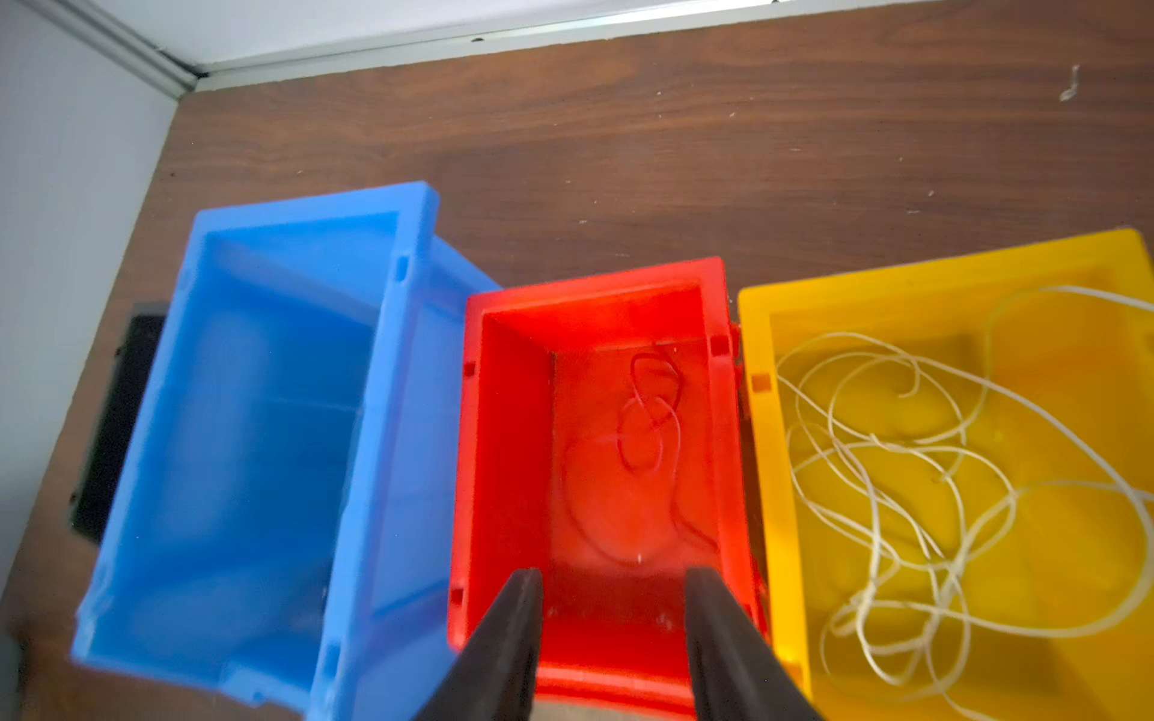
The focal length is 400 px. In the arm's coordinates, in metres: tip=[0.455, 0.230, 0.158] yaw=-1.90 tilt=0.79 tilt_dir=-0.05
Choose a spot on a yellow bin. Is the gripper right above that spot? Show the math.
Yellow bin: pixel (759, 438)
Going straight down, the gripper lands at: (664, 535)
Error right in the image ≈ 0.046 m
Error up in the image ≈ 0.039 m
Image right, in the arm's axes = (cos(yaw), sin(yaw)) = (cos(-1.90), sin(-1.90)) = (-0.323, -0.946)
Image up, in the arm's axes = (-sin(yaw), cos(yaw)) = (0.946, -0.323)
Move = error right × image right + error up × image up = 0.046 × (-0.323, -0.946) + 0.039 × (0.946, -0.323) = (0.022, -0.056) m
New position = tip + move = (0.455, 0.230) + (0.022, -0.056) = (0.477, 0.174) m
Distance to move = √(0.022² + (-0.056)²) = 0.060 m
Lined up (within 0.02 m)? 0.060 ≥ 0.02, so no
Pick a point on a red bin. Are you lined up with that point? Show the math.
Red bin: pixel (499, 438)
Going straight down, the gripper lands at: (664, 535)
Error right in the image ≈ -0.070 m
Error up in the image ≈ 0.044 m
Image right, in the arm's axes = (cos(yaw), sin(yaw)) = (cos(-1.90), sin(-1.90)) = (-0.323, -0.946)
Image up, in the arm's axes = (-sin(yaw), cos(yaw)) = (0.946, -0.323)
Move = error right × image right + error up × image up = -0.070 × (-0.323, -0.946) + 0.044 × (0.946, -0.323) = (0.064, 0.052) m
New position = tip + move = (0.455, 0.230) + (0.064, 0.052) = (0.519, 0.282) m
Distance to move = √(0.064² + 0.052²) = 0.082 m
Lined up (within 0.02 m)? 0.082 ≥ 0.02, so no
